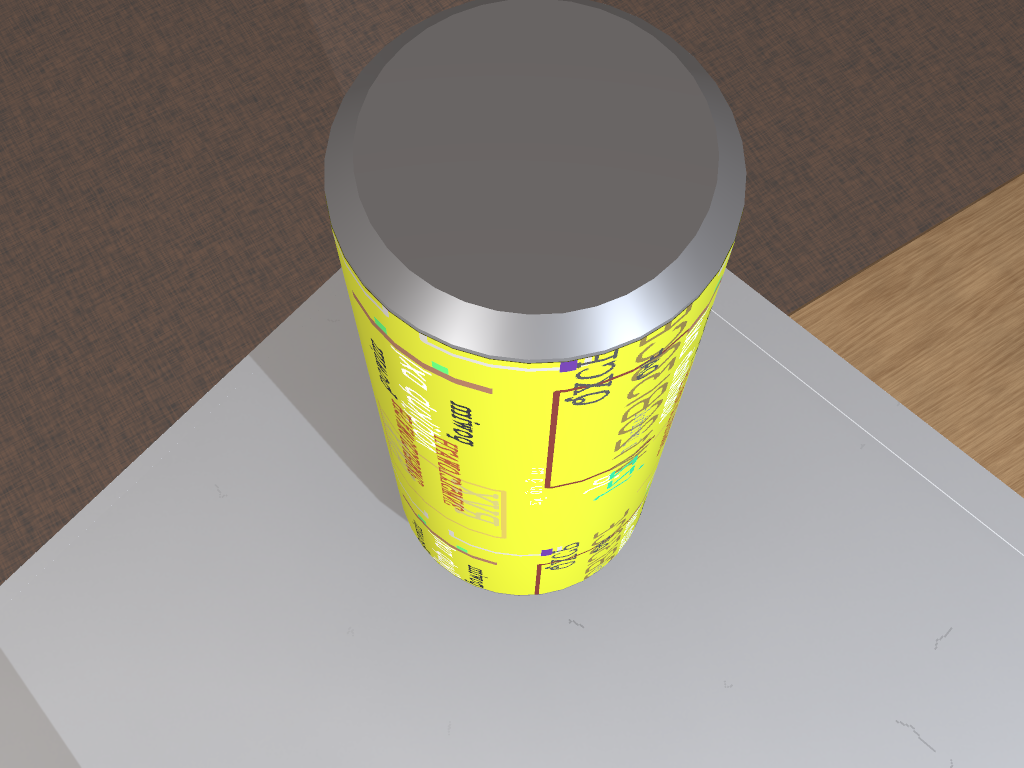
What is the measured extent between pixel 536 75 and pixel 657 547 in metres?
0.139

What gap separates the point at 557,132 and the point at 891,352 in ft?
2.255

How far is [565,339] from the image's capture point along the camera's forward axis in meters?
0.154

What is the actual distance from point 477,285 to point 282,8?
65.07 inches

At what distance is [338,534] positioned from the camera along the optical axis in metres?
0.281

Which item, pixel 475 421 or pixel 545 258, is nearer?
pixel 545 258

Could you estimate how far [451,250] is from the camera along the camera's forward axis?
0.156 m

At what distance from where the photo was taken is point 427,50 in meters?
0.166

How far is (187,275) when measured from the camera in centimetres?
156.4

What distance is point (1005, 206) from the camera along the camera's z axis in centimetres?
84.8

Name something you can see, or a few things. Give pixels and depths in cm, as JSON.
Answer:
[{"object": "can", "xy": [531, 271], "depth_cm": 15.5}]

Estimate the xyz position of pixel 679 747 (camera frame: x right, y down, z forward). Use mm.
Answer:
(34, 73, 264)

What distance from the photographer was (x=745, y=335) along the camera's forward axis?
298mm

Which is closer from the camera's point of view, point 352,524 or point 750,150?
point 352,524

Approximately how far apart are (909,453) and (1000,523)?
0.024 m

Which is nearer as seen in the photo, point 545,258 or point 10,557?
point 545,258

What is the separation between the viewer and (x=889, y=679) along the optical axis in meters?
0.270

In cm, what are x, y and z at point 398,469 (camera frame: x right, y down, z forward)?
(-2.0, 1.5, 23.6)
